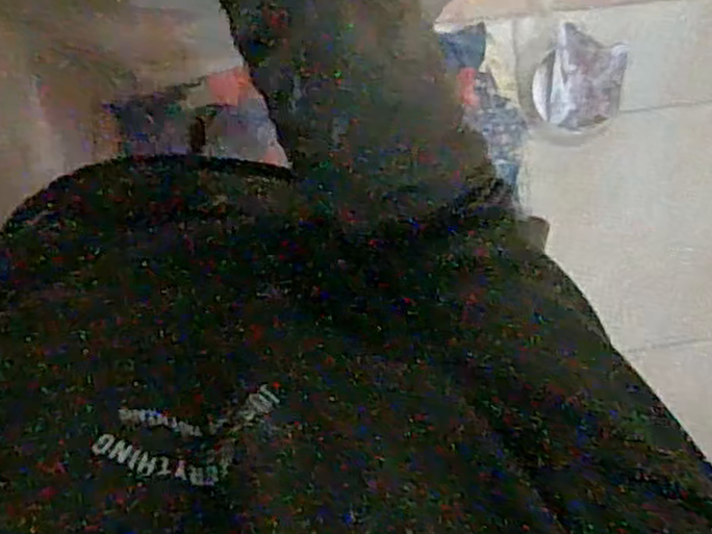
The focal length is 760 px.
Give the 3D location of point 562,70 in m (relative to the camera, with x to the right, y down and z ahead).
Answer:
(0.400, -0.380, 1.463)

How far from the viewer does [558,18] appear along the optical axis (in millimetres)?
1476

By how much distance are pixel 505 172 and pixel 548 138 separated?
0.123 m

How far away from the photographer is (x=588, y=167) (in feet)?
4.931

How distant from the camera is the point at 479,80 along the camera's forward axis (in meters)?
1.454

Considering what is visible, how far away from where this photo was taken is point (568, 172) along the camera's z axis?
4.942 ft

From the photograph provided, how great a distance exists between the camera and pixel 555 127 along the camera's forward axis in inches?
59.10

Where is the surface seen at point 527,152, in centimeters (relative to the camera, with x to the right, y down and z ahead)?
(34.7, -23.1, 152.8)

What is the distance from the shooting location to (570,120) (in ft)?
4.862

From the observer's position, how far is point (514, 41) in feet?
4.935

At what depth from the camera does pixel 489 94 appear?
1489 millimetres

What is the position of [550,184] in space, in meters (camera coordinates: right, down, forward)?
(0.398, -0.168, 1.548)

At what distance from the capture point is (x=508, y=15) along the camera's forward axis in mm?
1510
